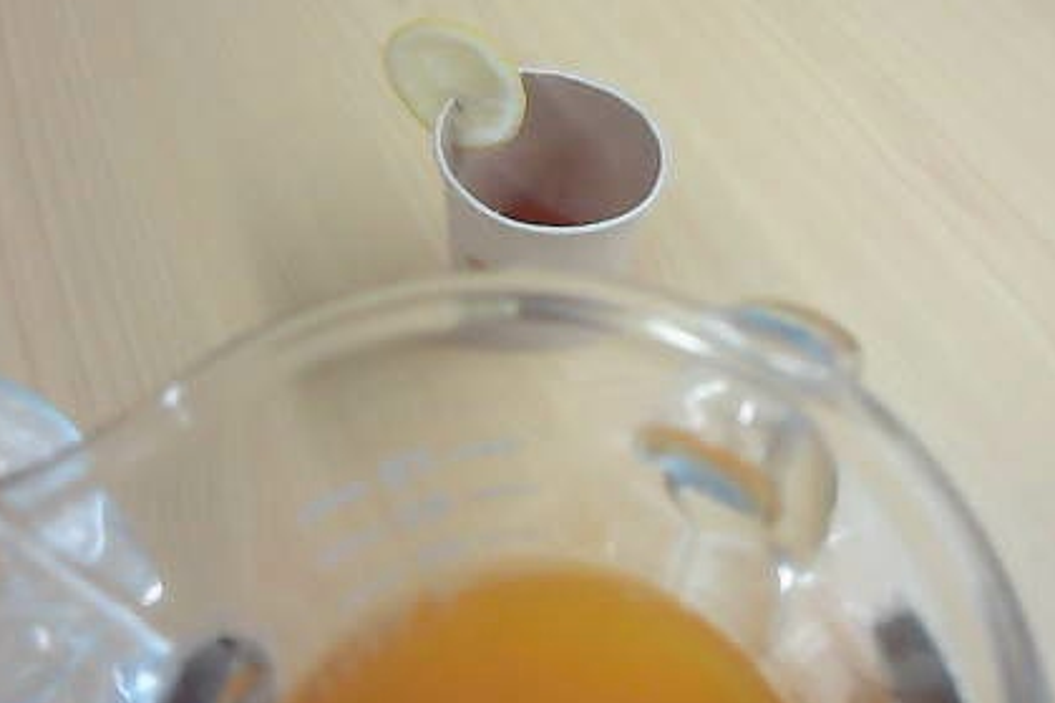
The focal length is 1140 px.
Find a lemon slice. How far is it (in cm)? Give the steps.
Location: (439, 66)
Opposite edges: (397, 33), (515, 135)
Size in pixels = √((515 - 397)² + (135 - 33)²) = 156 px
True size ≈ 5.0 cm
Distance from the camera = focal length × true size / size in pixels = 1140 × 5.0 / 156 = 36.5 cm
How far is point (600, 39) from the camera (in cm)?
56.4
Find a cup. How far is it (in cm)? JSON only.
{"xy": [562, 195], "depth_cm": 41.8}
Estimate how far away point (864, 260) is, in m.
0.487
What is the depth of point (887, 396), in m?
0.436
